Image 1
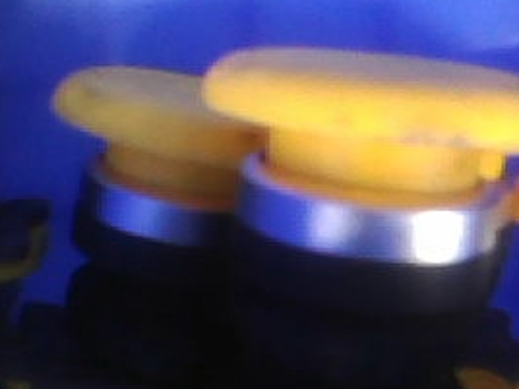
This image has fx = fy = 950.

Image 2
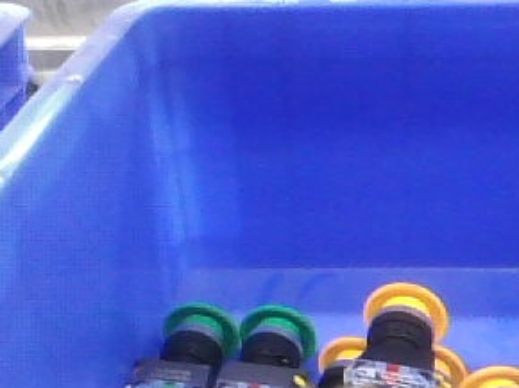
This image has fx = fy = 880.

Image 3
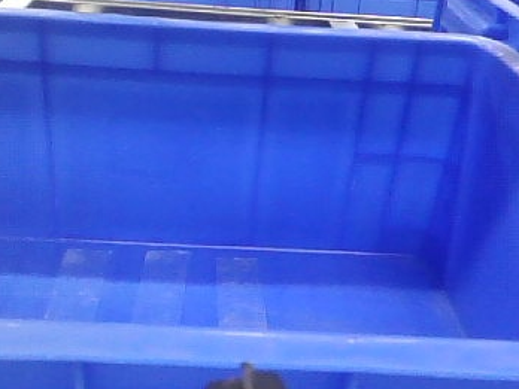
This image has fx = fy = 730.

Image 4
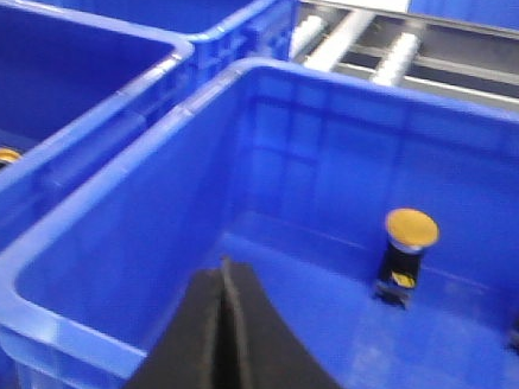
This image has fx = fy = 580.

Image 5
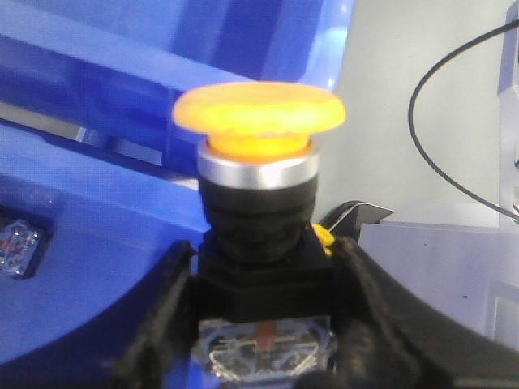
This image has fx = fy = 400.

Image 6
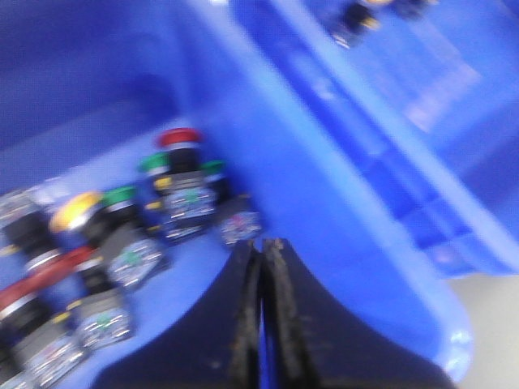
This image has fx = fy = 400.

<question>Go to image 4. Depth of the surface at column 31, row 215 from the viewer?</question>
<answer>14.0 in</answer>
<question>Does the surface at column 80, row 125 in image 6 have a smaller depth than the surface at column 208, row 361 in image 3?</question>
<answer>no</answer>
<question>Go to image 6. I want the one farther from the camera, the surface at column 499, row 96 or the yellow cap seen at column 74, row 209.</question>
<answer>the surface at column 499, row 96</answer>
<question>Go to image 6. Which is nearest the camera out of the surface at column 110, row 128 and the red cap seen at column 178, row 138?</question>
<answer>the red cap seen at column 178, row 138</answer>
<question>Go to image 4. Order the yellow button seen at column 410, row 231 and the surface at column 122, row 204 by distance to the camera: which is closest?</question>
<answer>the surface at column 122, row 204</answer>
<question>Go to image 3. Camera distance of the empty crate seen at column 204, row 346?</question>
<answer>7.0 in</answer>
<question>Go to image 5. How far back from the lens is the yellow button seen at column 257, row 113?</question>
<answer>3.1 in</answer>
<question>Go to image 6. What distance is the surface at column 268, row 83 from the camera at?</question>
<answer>9.4 in</answer>
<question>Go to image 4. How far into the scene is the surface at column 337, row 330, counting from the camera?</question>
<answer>18.7 in</answer>
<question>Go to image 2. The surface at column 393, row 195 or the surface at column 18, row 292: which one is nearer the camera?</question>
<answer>the surface at column 18, row 292</answer>
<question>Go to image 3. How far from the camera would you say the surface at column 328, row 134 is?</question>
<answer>19.1 in</answer>
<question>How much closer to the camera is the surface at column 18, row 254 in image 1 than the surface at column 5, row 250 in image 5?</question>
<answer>4.9 in</answer>
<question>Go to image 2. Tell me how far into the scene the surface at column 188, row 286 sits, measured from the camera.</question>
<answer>19.7 in</answer>
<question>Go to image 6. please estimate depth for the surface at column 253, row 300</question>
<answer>3.5 in</answer>
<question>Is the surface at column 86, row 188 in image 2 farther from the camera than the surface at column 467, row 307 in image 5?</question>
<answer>no</answer>
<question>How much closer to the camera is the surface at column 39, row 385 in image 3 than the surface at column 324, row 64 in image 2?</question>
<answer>10.7 in</answer>
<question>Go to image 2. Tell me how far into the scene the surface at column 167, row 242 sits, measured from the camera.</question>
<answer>19.0 in</answer>
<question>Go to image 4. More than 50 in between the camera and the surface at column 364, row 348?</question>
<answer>no</answer>
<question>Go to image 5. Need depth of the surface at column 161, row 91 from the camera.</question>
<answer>6.9 in</answer>
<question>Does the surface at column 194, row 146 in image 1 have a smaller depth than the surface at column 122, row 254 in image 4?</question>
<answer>yes</answer>
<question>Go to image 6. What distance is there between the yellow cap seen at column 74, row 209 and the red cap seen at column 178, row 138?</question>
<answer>3.8 in</answer>
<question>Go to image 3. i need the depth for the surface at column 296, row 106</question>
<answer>18.7 in</answer>
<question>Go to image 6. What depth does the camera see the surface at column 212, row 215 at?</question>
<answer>12.6 in</answer>
